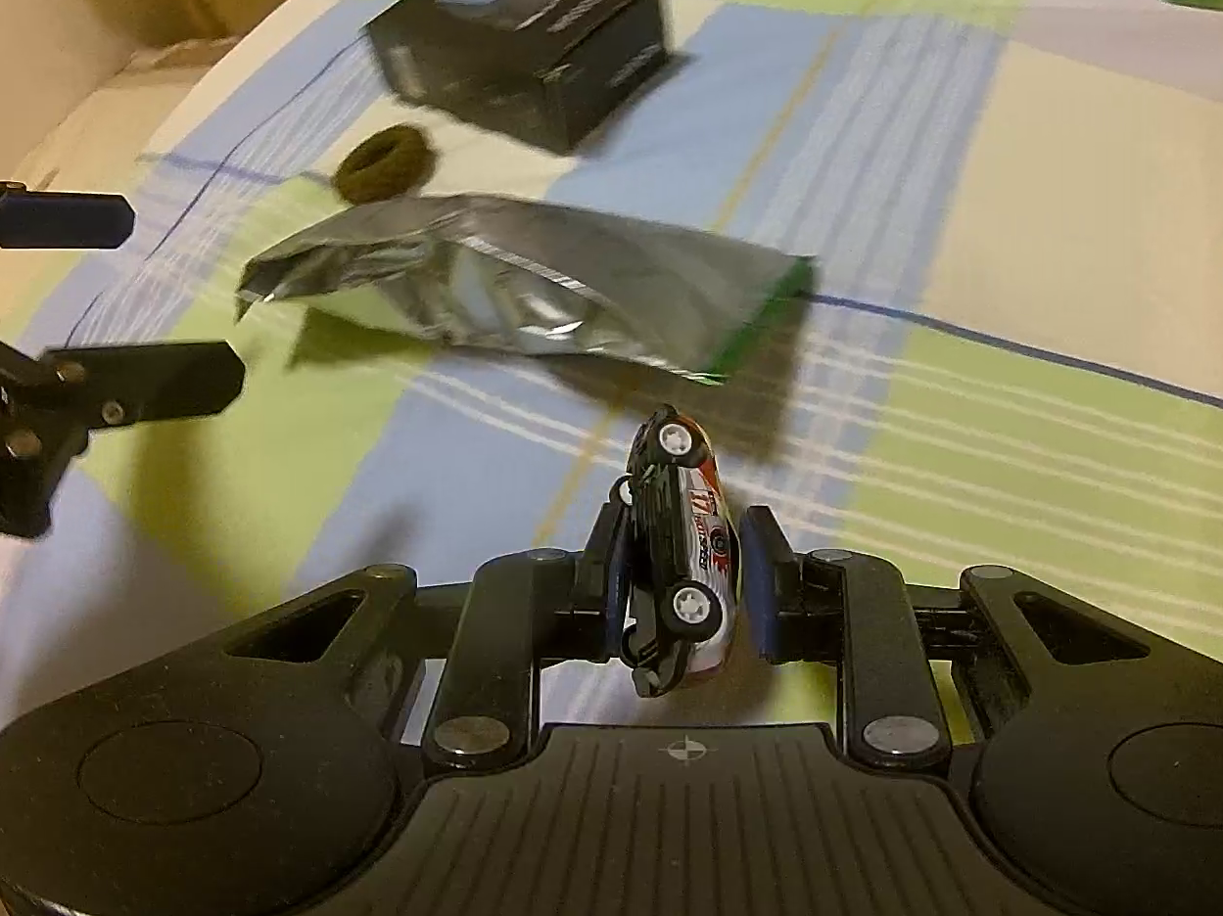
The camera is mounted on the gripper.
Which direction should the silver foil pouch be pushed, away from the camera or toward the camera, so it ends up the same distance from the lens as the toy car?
Toward the camera
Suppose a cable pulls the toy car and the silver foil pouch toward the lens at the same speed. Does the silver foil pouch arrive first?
No
